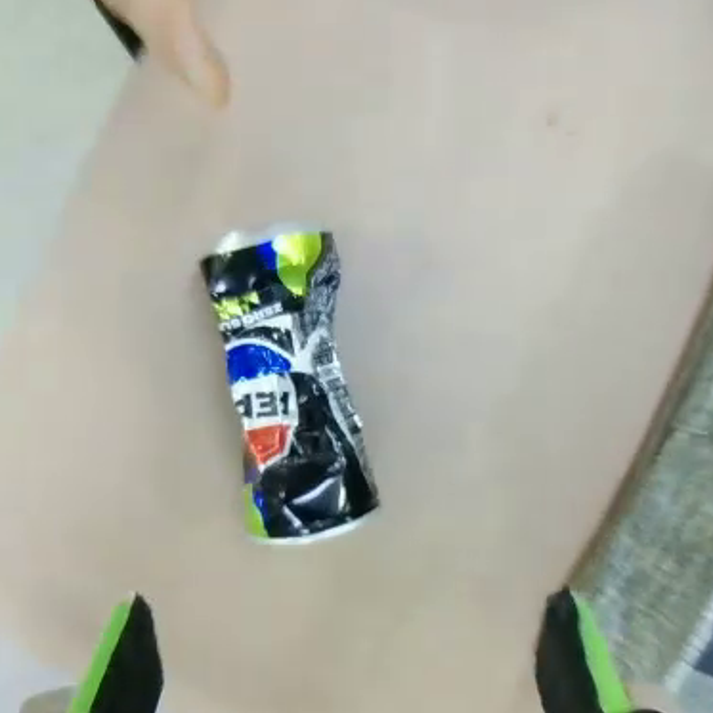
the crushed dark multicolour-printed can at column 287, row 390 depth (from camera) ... 24.1 centimetres
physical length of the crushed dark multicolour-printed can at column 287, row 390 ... 10.7 centimetres
